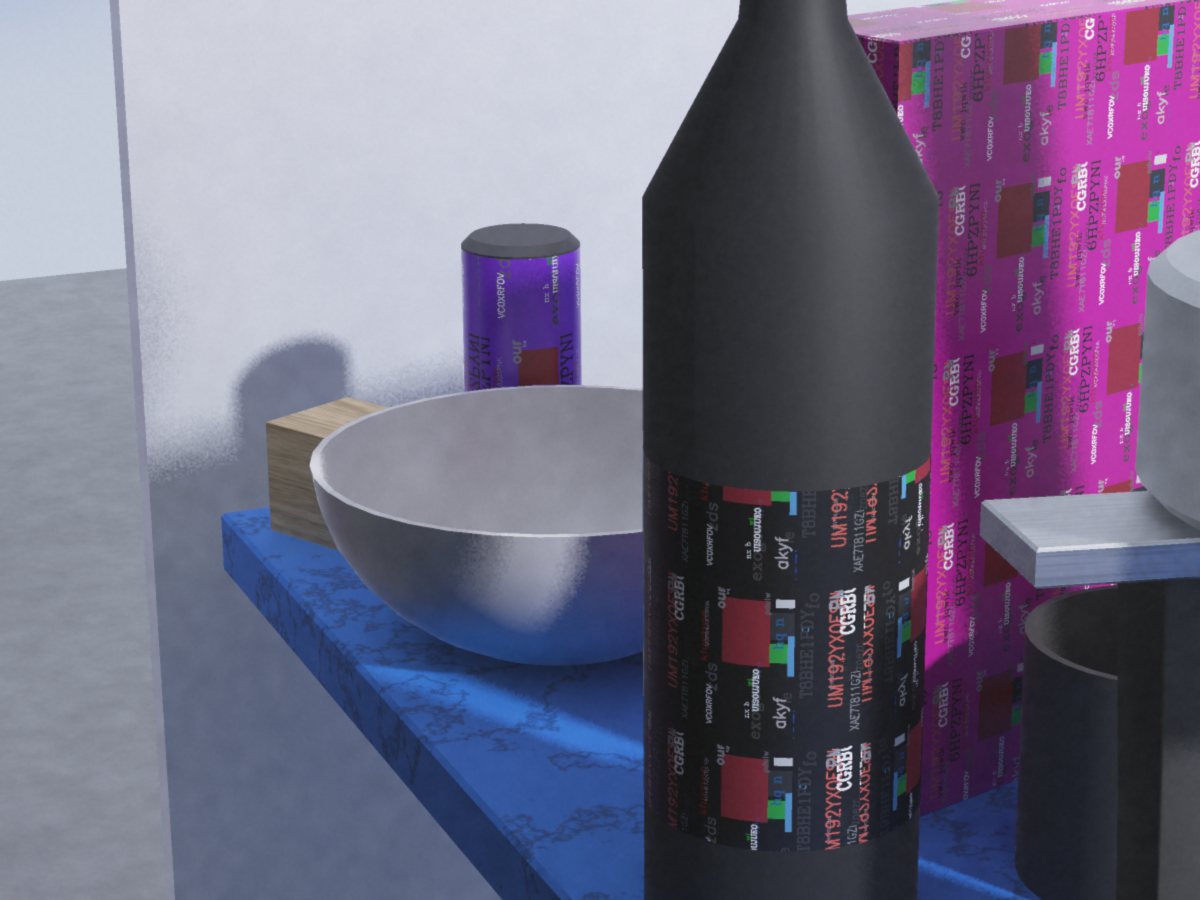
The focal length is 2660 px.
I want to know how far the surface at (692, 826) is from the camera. About 81.7 cm.
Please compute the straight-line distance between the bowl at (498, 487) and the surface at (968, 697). Straight line: 30.2 cm.
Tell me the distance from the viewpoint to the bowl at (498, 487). The depth is 115.9 cm.
